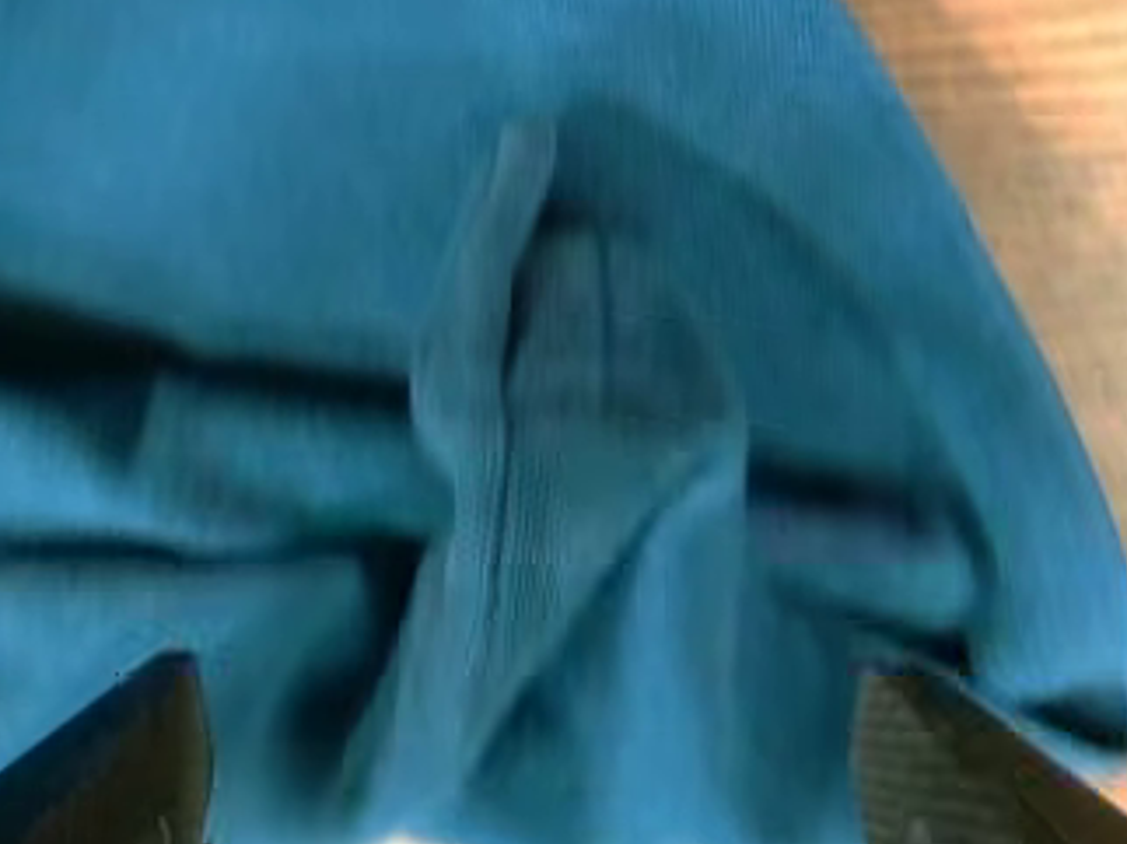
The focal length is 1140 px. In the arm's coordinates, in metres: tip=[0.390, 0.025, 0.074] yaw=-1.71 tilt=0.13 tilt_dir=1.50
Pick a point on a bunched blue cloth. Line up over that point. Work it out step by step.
Bunched blue cloth: at (502, 372)
Going straight down, the gripper lands at: (627, 313)
Offset right in the picture ≈ -0.018 m
Offset up in the picture ≈ -0.009 m
Picture right, in the arm's axes = (cos(yaw), sin(yaw)) = (cos(-1.71), sin(-1.71)) = (-0.139, -0.990)
Picture up, in the arm's axes = (-sin(yaw), cos(yaw)) = (0.990, -0.139)
Move = offset right · picture right + offset up · picture up = -0.018 · (-0.139, -0.990) + (-0.009) · (0.990, -0.139) = (-0.006, 0.019) m
Goal = tip + move = (0.390, 0.025) + (-0.006, 0.019) = (0.384, 0.044) m
Distance to move = √((-0.006)² + 0.019²) = 0.01992 m
Already lined up (within 0.02 m)? 0.01992 < 0.02, so yes
